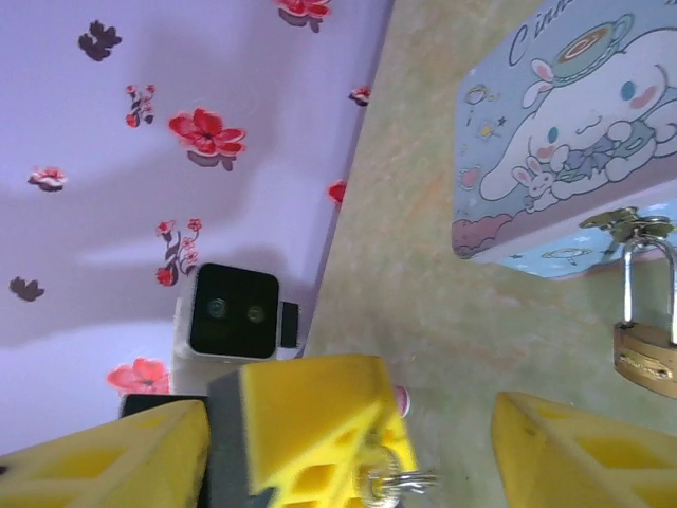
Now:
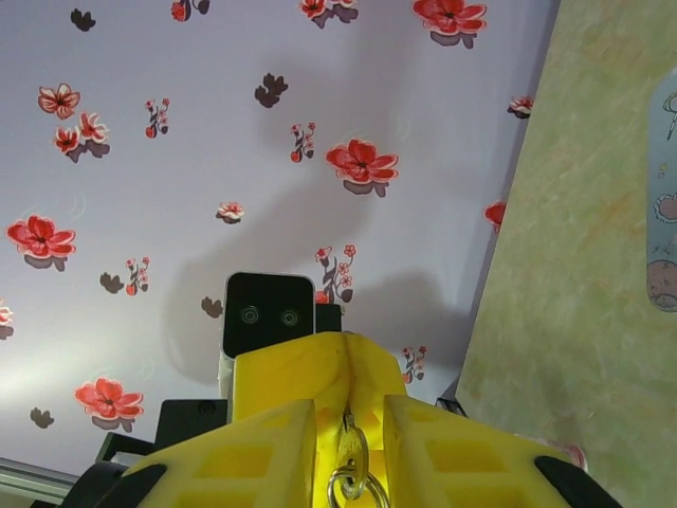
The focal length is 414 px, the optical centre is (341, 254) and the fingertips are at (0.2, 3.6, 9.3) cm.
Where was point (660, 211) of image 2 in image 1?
[461, 181]
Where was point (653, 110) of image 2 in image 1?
[457, 102]
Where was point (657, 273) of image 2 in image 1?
[458, 230]
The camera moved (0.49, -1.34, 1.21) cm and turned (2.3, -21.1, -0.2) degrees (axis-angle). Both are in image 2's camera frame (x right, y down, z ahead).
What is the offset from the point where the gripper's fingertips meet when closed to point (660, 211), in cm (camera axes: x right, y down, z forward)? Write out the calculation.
Match in image 1: (461, 181)
Lens distortion: small
Corrected for the turn = (461, 181) rotated by (-2.3, 21.1, 0.2) degrees = (655, 186)
Shift in y = 186 - 211 = -25 px
Pixels from centre = 186 - 254 = -68 px
Depth = (focal length * move down - pixels from centre * move ahead) / shift = (414 * (-1.34) - (-68) * 1.21) / (-25) = (-554.76 - (-82.28)) / (-25) = -472.48 / (-25) = 18.9 cm
Right of the camera ≈ 14.8 cm
Down from the camera ≈ -2.0 cm
From the fingertips = (right, down, depth) - fingertips = (14.8, -2.0, 18.9) - (0.2, 3.6, 9.3) = (14.6, -5.6, 9.6) cm
Is that point where the fingertips would close? no
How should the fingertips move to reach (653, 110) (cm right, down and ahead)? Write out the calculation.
Match in image 1: (457, 102)
Lens distortion: small
Corrected for the turn = (457, 102) rotated by (-2.3, 21.1, 0.2) degrees = (647, 93)
Shift in y = 93 - 110 = -17 px
Pixels from centre = 93 - 254 = -161 px
Depth = (focal length * move down - pixels from centre * move ahead) / shift = (414 * (-1.34) - (-161) * 1.21) / (-17) = (-554.76 - (-194.81)) / (-17) = -359.95 / (-17) = 21.2 cm
Right of the camera ≈ 16.2 cm
Down from the camera ≈ -7.5 cm
From the fingertips = (right, down, depth) - fingertips = (16.2, -7.5, 21.2) - (0.2, 3.6, 9.3) = (16.0, -11.1, 11.9) cm
Is that point where the fingertips would close? no
